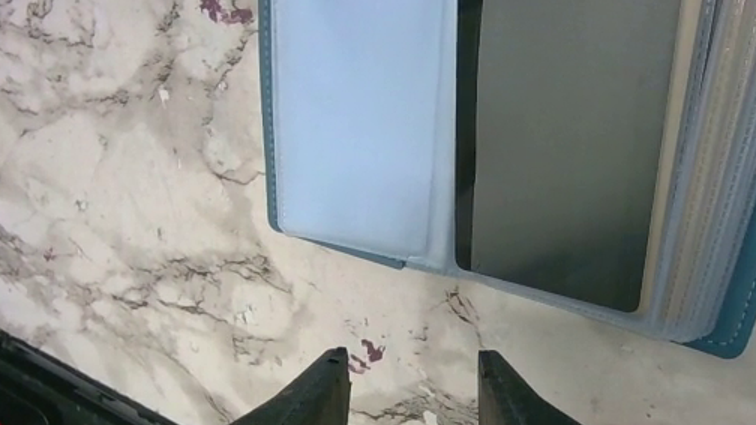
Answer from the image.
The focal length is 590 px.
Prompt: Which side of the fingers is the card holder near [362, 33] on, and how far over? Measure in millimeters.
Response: left 14 millimeters

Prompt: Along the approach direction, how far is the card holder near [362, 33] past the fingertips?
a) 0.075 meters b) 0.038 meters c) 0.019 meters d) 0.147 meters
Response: a)

